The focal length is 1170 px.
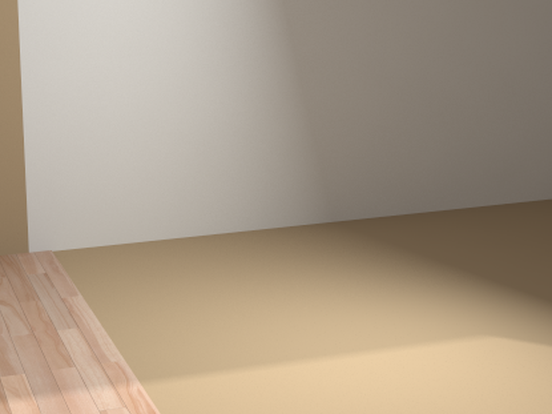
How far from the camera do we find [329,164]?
6.04 meters

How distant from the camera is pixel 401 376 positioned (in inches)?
155

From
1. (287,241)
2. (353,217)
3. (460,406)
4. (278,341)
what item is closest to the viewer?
(460,406)

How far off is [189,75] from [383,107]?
3.48 ft

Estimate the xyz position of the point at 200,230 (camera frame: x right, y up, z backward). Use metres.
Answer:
(-0.38, -0.11, -5.87)

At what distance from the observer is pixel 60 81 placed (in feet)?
18.0

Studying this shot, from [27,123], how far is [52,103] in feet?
0.49

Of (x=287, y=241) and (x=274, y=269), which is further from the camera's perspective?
(x=287, y=241)

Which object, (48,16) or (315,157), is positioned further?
(315,157)

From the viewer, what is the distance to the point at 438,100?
6.18 meters

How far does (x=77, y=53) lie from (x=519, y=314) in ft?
7.75

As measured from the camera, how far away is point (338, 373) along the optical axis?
397cm

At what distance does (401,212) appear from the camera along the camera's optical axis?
6.23 metres

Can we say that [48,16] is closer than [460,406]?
No

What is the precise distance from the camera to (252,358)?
163 inches

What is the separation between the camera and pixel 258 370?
4.01 metres

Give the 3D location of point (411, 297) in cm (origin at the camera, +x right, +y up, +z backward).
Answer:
(54, -35, -479)

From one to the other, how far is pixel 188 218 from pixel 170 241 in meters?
0.15

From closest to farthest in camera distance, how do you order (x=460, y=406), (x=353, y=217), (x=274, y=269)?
(x=460, y=406) < (x=274, y=269) < (x=353, y=217)

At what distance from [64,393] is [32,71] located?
2070 millimetres

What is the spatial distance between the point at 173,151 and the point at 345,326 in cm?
166

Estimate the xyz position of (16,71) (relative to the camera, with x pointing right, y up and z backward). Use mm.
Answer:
(-1217, 631, -5415)

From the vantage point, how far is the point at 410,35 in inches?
238
